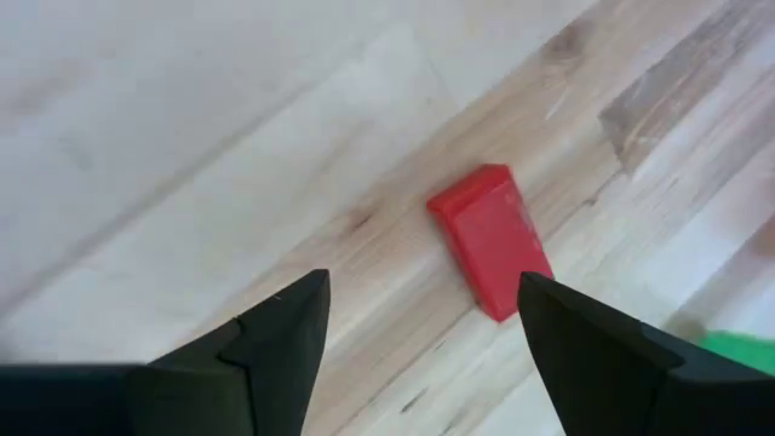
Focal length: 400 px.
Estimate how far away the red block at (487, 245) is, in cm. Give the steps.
Physical span ≈ 3.6 cm
Endpoints: (457, 262), (530, 222)
Span in the image = √((530 - 457)² + (262 - 222)²) = 83 px
Depth = focal length · physical span / span in the image = 400 · 3.6 / 83 = 17.3 cm
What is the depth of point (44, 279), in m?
0.131
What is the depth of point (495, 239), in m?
0.164
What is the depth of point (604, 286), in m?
0.208
